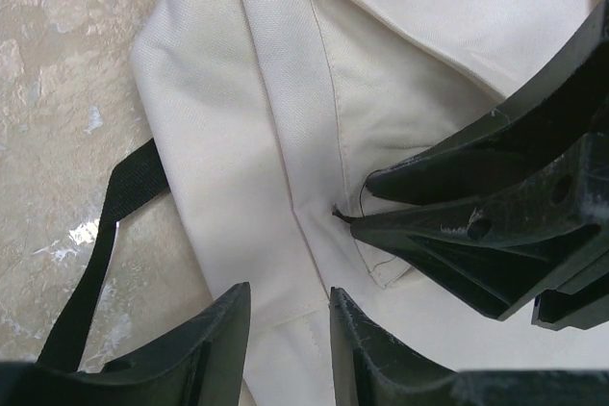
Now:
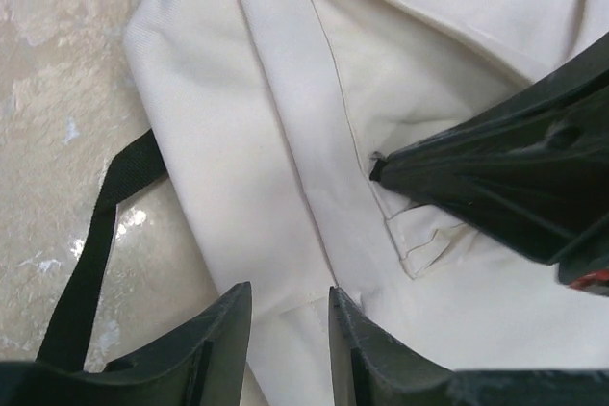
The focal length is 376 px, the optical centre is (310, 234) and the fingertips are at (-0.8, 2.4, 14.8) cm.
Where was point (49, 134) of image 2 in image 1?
[73, 122]
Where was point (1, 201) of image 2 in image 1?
[21, 187]
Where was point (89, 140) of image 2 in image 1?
[112, 131]
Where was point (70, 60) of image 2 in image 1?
[98, 48]
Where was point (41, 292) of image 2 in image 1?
[56, 281]
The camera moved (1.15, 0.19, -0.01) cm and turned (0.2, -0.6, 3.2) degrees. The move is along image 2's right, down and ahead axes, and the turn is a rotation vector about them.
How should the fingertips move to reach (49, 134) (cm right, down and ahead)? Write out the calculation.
In image 1: (73, 122)
Lens distortion: small
Without the rotation = (73, 122) rotated by (-0.2, 0.6, -3.2) degrees = (73, 137)
Parallax in x = 73 − 49 = 24 px
Pixels from centre = 73 − 310 = -237 px
Depth = (focal length × move right − pixels from centre × move ahead) ÷ parallax = (376 × 1.15 − (-237) × (-0.01)) ÷ 24 = (432.4 − 2.37) ÷ 24 = 430.03 ÷ 24 = 17.9 cm
Right of the camera ≈ -12.6 cm
Down from the camera ≈ -4.8 cm
Offset = (right, down, depth) − fingertips = (-12.6, -4.8, 17.9) − (-0.8, 2.4, 14.8) = (-11.8, -7.2, 3.1) cm
Between the fingers? no
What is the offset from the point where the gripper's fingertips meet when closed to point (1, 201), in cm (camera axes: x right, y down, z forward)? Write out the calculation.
In image 1: (21, 187)
Lens distortion: small
Without the rotation = (21, 187) rotated by (-0.2, 0.6, -3.2) degrees = (25, 205)
Parallax in x = 25 − 1 = 24 px
Pixels from centre = 25 − 310 = -285 px
Depth = (focal length × move right − pixels from centre × move ahead) ÷ parallax = (376 × 1.15 − (-285) × (-0.01)) ÷ 24 = (432.4 − 2.85) ÷ 24 = 429.55 ÷ 24 = 17.9 cm
Right of the camera ≈ -14.9 cm
Down from the camera ≈ -1.6 cm
Offset = (right, down, depth) − fingertips = (-14.9, -1.6, 17.9) − (-0.8, 2.4, 14.8) = (-14.1, -4.0, 3.1) cm
Between the fingers? no
